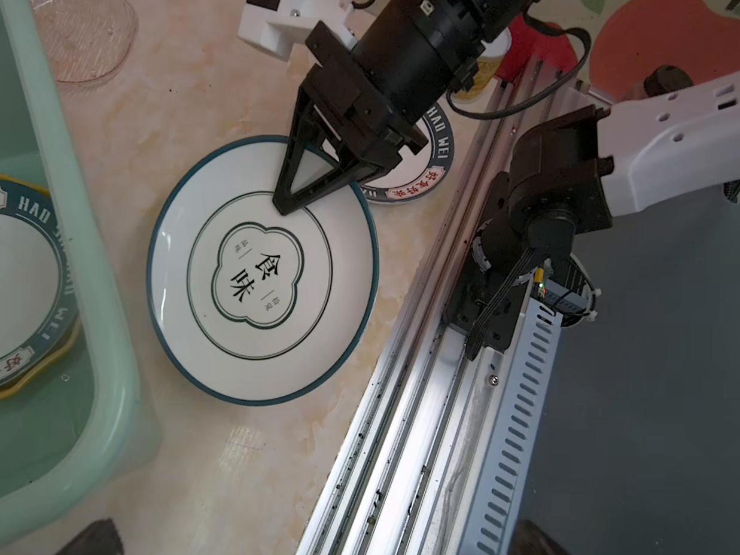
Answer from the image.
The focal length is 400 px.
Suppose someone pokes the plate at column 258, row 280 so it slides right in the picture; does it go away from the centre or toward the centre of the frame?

toward the centre

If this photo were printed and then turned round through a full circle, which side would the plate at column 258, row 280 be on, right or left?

left

